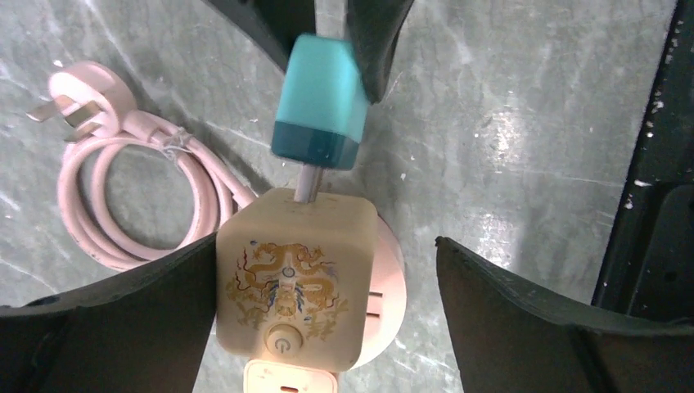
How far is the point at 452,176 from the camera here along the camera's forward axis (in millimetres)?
196

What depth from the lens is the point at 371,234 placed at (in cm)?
12.4

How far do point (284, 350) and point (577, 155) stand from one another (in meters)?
0.175

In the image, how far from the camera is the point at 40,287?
0.246 metres

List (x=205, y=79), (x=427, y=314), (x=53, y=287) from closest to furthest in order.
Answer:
1. (x=205, y=79)
2. (x=427, y=314)
3. (x=53, y=287)

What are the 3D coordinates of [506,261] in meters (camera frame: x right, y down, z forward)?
(0.093, 0.037, 0.205)

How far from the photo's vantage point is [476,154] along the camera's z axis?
192mm

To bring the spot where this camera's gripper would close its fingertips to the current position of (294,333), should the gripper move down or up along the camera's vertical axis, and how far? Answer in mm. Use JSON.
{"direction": "down", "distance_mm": 29}

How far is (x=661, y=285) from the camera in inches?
7.53

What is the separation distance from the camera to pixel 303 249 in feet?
0.384

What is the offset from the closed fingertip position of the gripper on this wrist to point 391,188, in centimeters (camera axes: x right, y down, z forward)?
(3.2, -2.3, 5.2)

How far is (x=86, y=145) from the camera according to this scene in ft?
0.665

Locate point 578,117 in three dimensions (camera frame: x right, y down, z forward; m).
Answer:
(0.120, -0.042, 0.181)

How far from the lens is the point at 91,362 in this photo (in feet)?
0.224

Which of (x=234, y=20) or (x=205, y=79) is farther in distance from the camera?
(x=205, y=79)

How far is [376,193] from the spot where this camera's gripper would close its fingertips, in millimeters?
62

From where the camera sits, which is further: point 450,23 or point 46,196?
point 46,196

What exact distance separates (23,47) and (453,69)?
0.245 meters

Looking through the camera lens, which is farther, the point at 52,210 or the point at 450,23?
the point at 52,210

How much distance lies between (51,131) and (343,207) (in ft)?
0.654

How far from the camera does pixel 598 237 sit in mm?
196

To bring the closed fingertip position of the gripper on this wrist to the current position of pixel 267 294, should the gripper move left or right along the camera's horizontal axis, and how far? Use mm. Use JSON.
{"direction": "left", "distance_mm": 21}

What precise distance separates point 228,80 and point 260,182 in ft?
0.194

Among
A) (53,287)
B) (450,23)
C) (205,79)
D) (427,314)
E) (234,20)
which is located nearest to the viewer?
(234,20)

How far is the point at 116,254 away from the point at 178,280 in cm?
16.4

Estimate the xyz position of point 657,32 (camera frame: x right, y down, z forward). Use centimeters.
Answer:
(15.0, -8.0, 16.8)

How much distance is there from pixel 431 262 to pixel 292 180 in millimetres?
95
